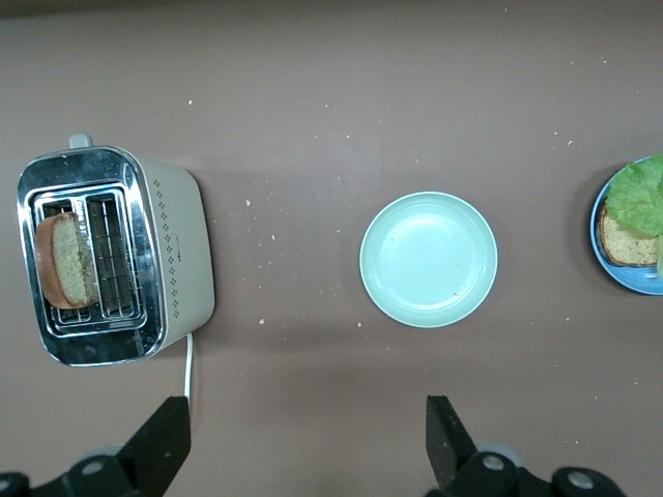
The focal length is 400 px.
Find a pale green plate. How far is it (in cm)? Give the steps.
Position in the image: (427, 259)
Edges: (380, 211), (477, 308)
Apparent span = √((477 - 380)² + (308 - 211)²) = 137 px
Real span ≈ 20.1 cm
Distance = focal length · real span / apparent span = 400 · 20.1 / 137 = 58.7 cm
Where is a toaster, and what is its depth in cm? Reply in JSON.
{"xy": [177, 249], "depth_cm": 50.0}
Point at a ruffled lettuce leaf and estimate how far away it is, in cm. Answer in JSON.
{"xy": [638, 195], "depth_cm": 54.8}
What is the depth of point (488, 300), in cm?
60.3
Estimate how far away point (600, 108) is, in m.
0.576
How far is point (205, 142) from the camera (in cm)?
61.2
